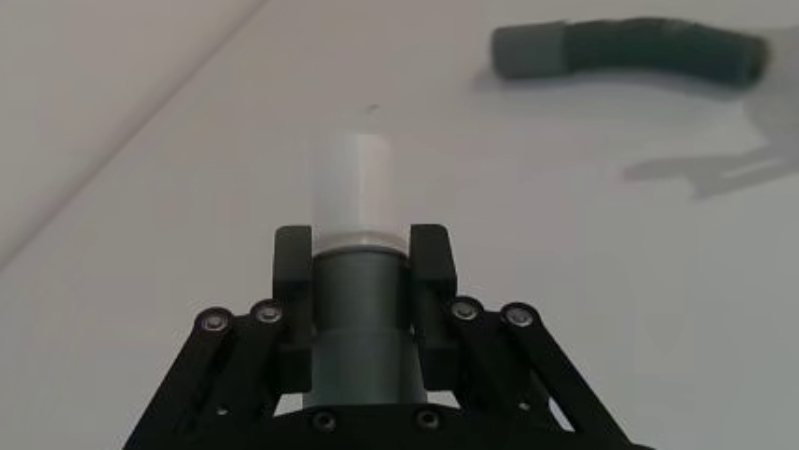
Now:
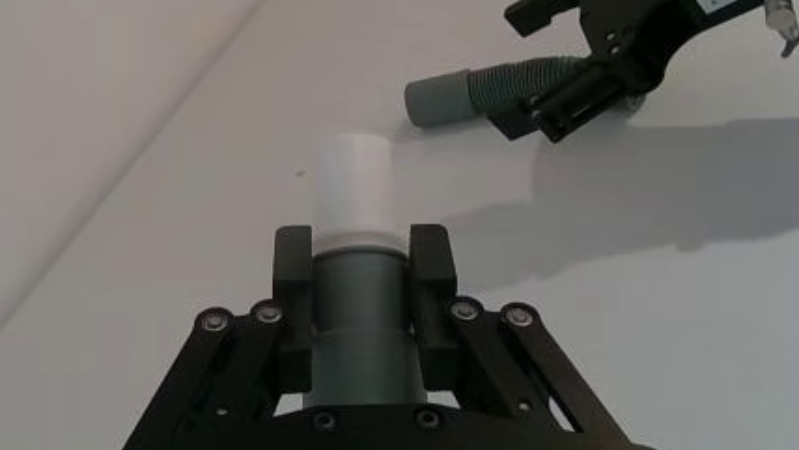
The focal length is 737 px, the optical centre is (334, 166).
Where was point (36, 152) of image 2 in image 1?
[98, 61]
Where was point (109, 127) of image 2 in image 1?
[173, 43]
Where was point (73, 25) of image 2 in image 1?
out of view
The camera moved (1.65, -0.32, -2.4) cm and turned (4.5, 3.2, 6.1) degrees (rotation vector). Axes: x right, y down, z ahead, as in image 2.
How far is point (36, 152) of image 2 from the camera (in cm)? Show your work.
Match in image 1: (98, 61)
Lens distortion: small
Corrected for the turn = (98, 61) rotated by (-4.5, -3.2, -6.1) degrees = (47, 146)
Disparity in x = 47 - 36 = 11 px
Pixels from centre = 47 - 334 = -287 px
Depth = (focal length · move right - pixels from centre · move ahead) / disparity = (737 · 1.65 - (-287) · (-2.4)) / 11 = (1216.05 - 688.8) / 11 = 527.25 / 11 = 47.9 cm
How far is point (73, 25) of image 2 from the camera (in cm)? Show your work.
Match in image 1: out of view, so can't triangulate
Estimated depth ≈ 49.3 cm
